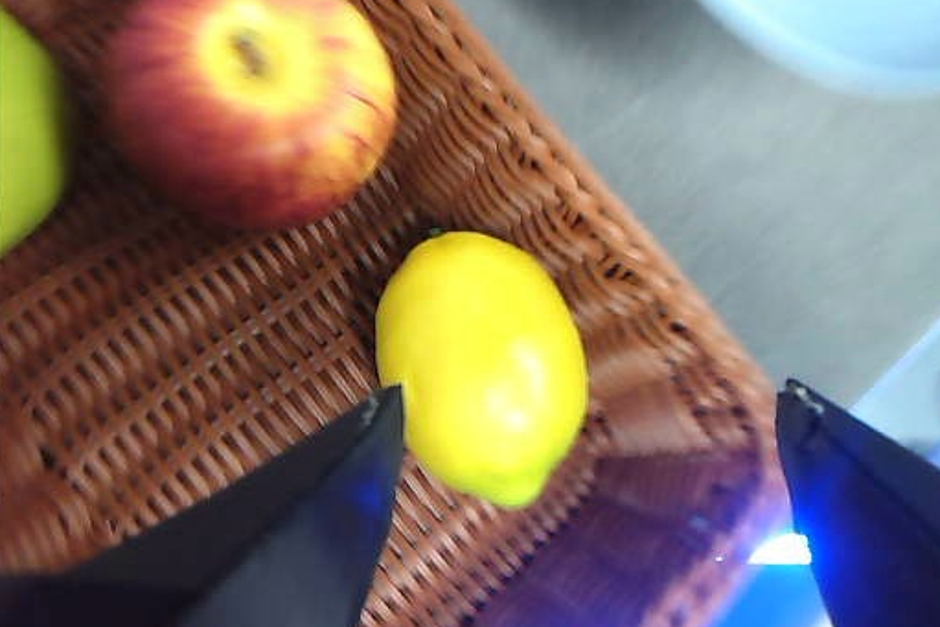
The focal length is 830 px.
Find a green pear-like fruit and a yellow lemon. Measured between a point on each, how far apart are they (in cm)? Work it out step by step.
Green pear-like fruit: pixel (30, 120), depth ≈ 21.3 cm
Yellow lemon: pixel (479, 346), depth ≈ 22.2 cm
Difference in the image plane ≈ 12.7 cm
Depth difference = 22.2 - 21.3 = 0.9 cm
Distance = sqrt(difference in the image plane^2 + depth difference^2) = sqrt(12.7^2 + 0.9^2) = 12.7 cm
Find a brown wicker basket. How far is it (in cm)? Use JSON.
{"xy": [171, 350], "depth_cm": 25.1}
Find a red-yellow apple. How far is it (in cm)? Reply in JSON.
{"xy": [251, 83], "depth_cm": 21.3}
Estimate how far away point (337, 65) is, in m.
0.22
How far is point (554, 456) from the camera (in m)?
0.23
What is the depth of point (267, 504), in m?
0.09
